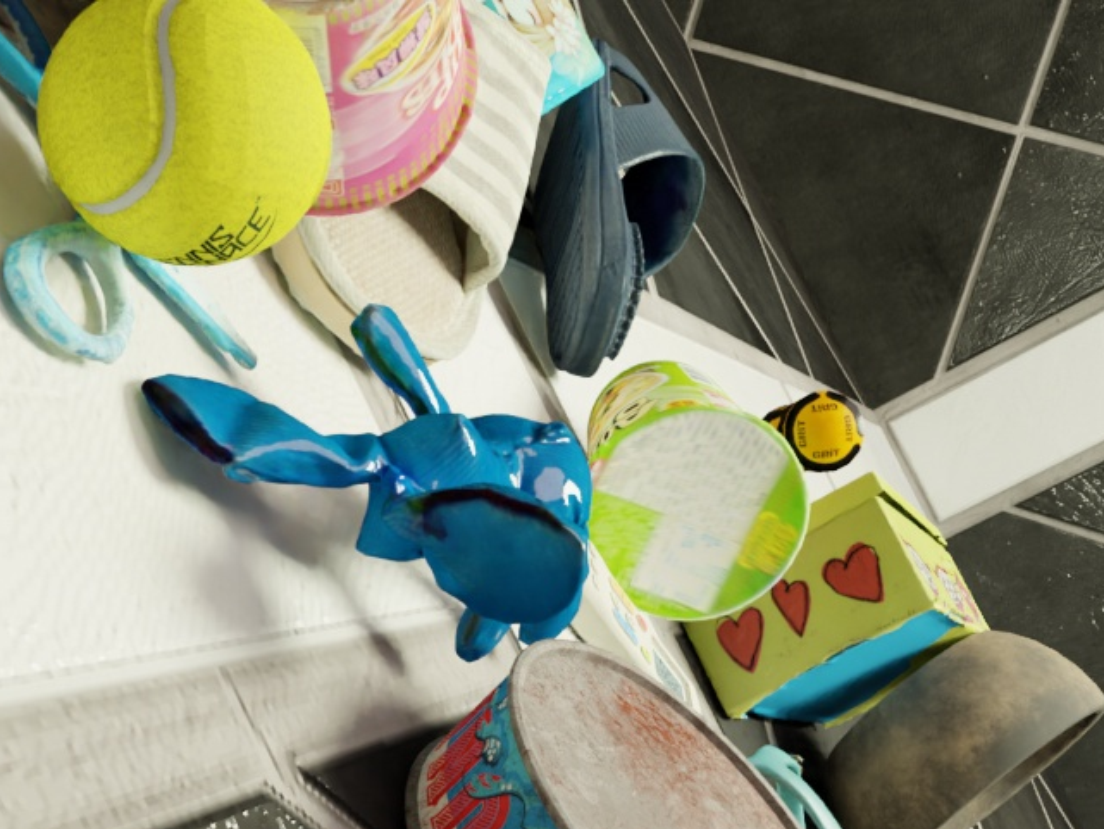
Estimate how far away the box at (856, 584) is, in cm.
84.3
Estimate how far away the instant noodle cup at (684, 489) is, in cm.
70.7
